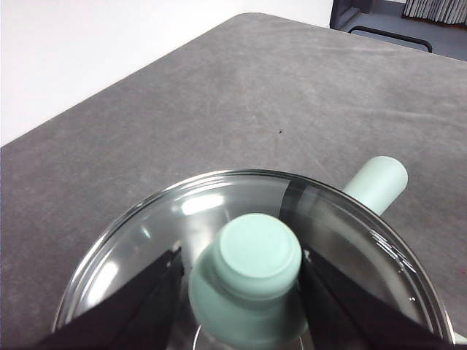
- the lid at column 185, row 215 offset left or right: left: 32 mm
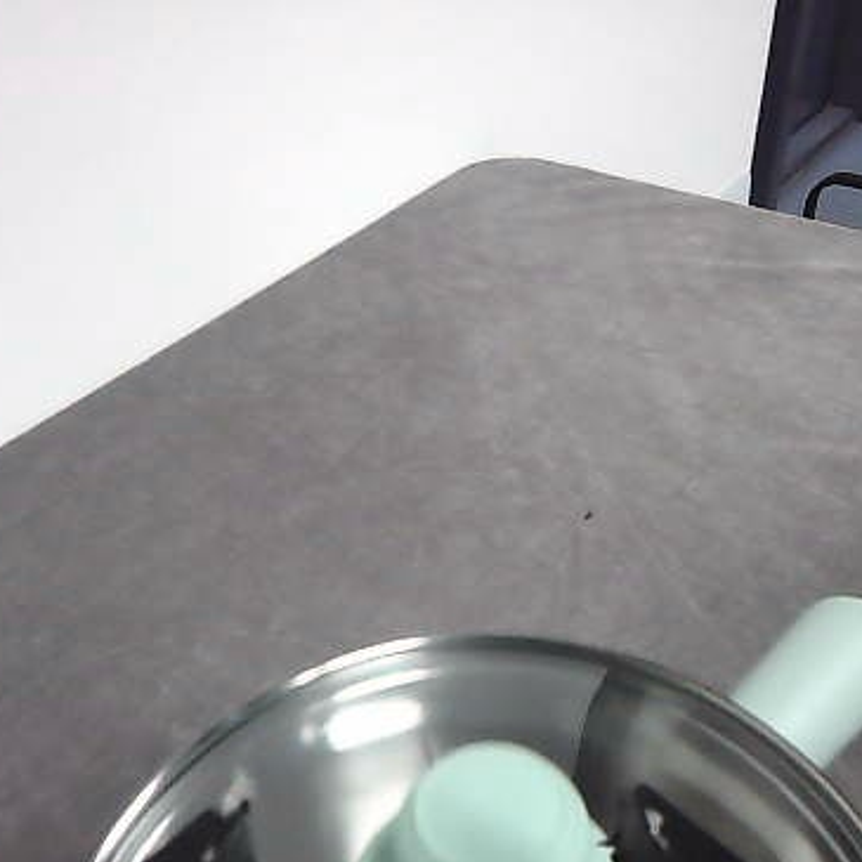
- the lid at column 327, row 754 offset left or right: left: 27 mm
